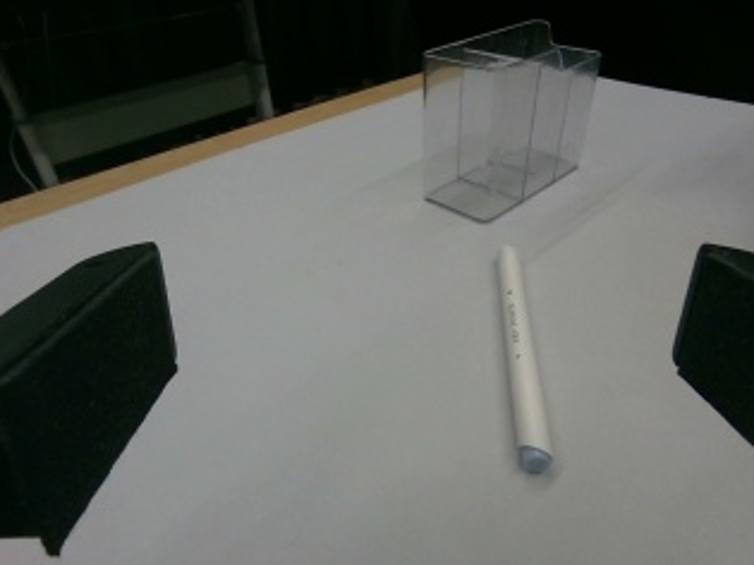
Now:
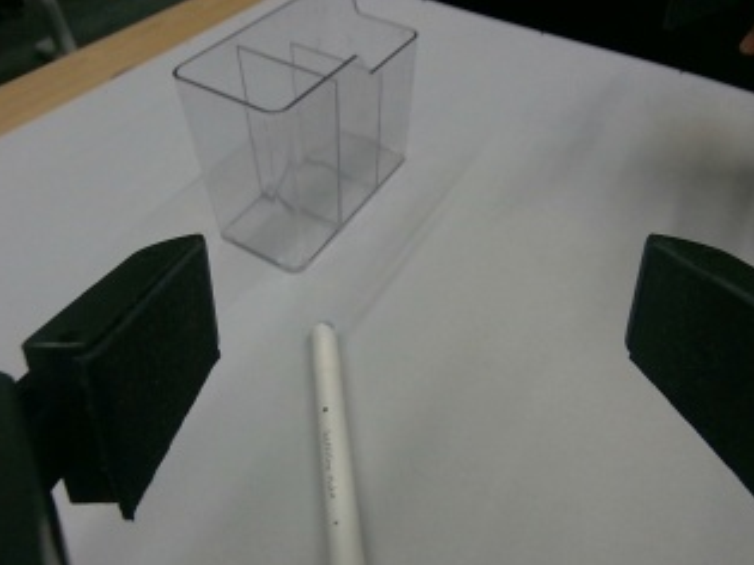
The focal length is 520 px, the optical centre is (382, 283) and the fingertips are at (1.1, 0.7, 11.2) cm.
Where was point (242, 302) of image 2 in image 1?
[439, 238]
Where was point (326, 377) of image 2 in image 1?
[510, 273]
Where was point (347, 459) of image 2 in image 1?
[528, 324]
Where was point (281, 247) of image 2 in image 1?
[473, 208]
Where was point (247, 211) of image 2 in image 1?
[447, 186]
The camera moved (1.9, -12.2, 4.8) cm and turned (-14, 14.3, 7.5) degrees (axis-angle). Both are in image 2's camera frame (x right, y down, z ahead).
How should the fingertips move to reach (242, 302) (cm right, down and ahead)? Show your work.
In image 1: (439, 238)
Lens distortion: small
Corrected for the turn = (439, 238) rotated by (14, -14.3, -7.5) degrees = (292, 105)
Shift in y = 105 - 302 = -197 px
Pixels from centre = 105 - 283 = -178 px
Depth = (focal length * move down - pixels from centre * move ahead) / shift = (520 * (-12.2) - (-178) * 4.8) / (-197) = (-6344 - (-854.4)) / (-197) = -5489.6 / (-197) = 27.9 cm
Right of the camera = (x - centre x) * depth / focal length = (242 - 382) * 27.9 / 520 = -7.5 cm
Down from the camera = (y - centre y) * depth / focal length = (302 - 283) * 27.9 / 520 = 1.0 cm
Offset = (right, down, depth) - fingertips = (-7.5, 1.0, 27.9) - (1.1, 0.7, 11.2) = (-8.6, 0.3, 16.7) cm
Between the fingers? no
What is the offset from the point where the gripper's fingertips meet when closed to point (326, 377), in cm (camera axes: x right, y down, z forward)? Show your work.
In image 1: (510, 273)
Lens distortion: small
Corrected for the turn = (510, 273) rotated by (14, -14.3, -7.5) degrees = (369, 136)
Shift in y = 136 - 377 = -241 px
Pixels from centre = 136 - 283 = -147 px
Depth = (focal length * move down - pixels from centre * move ahead) / shift = (520 * (-12.2) - (-147) * 4.8) / (-241) = (-6344 - (-705.6)) / (-241) = -5638.4 / (-241) = 23.4 cm
Right of the camera = (x - centre x) * depth / focal length = (326 - 382) * 23.4 / 520 = -2.5 cm
Down from the camera = (y - centre y) * depth / focal length = (377 - 283) * 23.4 / 520 = 4.2 cm
Offset = (right, down, depth) - fingertips = (-2.5, 4.2, 23.4) - (1.1, 0.7, 11.2) = (-3.6, 3.5, 12.2) cm
Between the fingers? no
